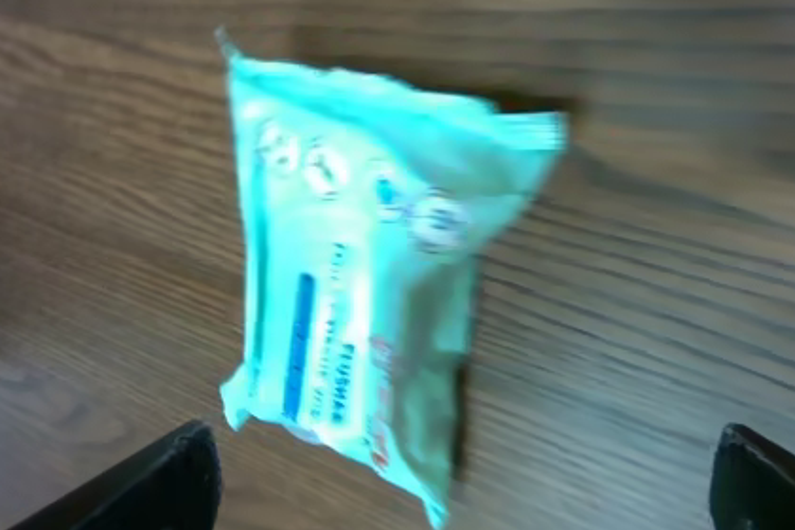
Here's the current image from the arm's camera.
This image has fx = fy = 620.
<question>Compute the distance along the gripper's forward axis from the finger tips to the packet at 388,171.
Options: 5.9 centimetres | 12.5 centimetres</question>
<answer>5.9 centimetres</answer>
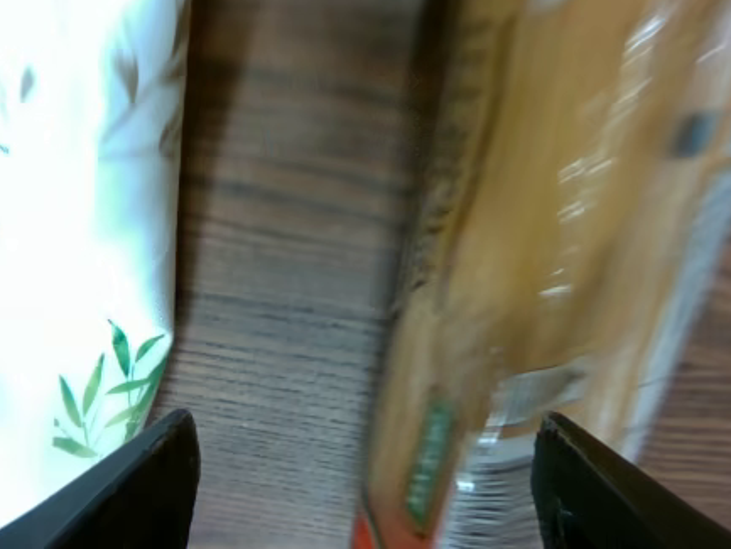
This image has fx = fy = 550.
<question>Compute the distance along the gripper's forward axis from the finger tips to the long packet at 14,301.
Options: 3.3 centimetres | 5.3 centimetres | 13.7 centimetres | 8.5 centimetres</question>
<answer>3.3 centimetres</answer>
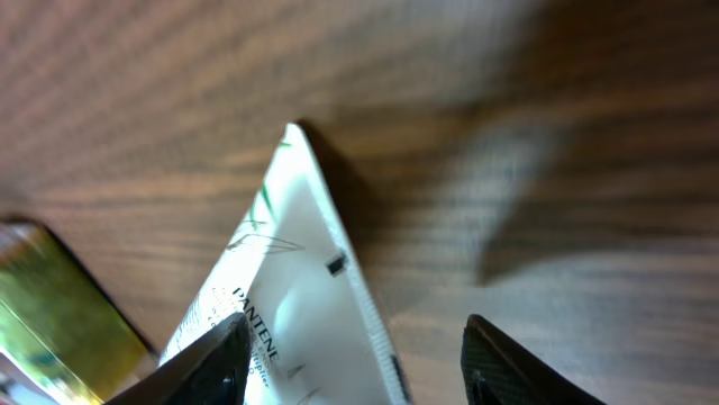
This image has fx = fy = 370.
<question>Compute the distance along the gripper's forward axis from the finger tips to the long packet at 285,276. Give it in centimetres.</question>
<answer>1.0 centimetres.</answer>
